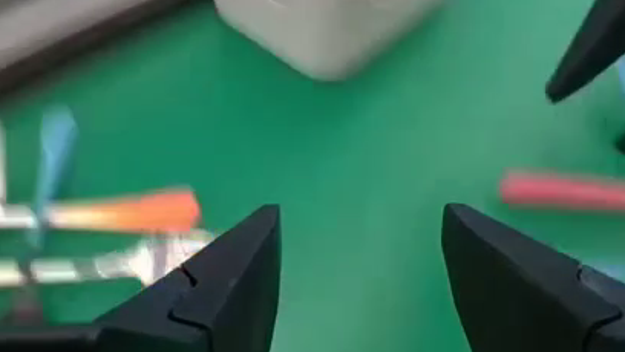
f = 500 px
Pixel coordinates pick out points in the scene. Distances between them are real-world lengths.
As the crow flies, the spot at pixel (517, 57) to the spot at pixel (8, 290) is 36.4 centimetres.
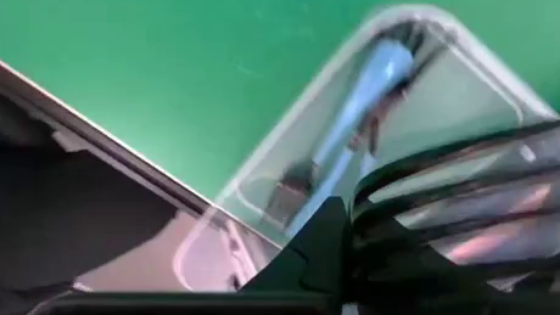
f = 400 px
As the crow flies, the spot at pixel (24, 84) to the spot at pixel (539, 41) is 33.1 centimetres.
